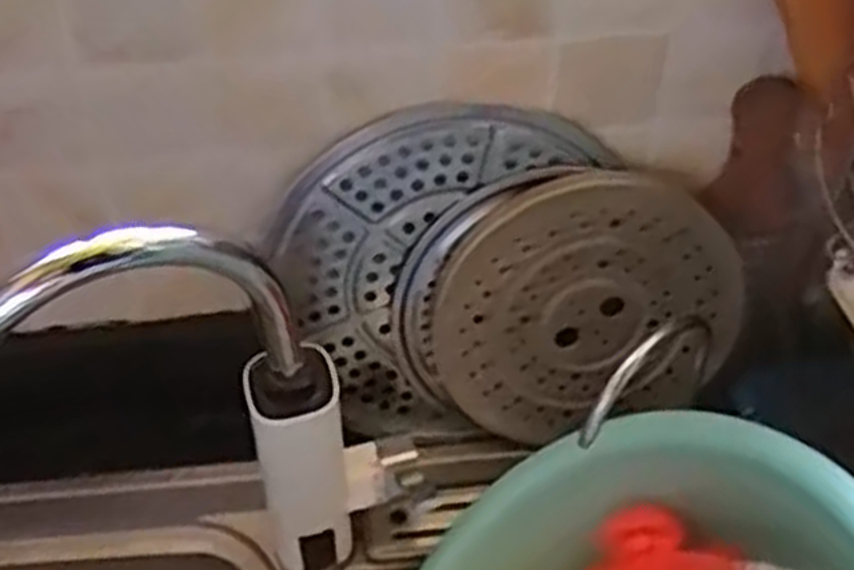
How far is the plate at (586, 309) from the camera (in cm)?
73.1
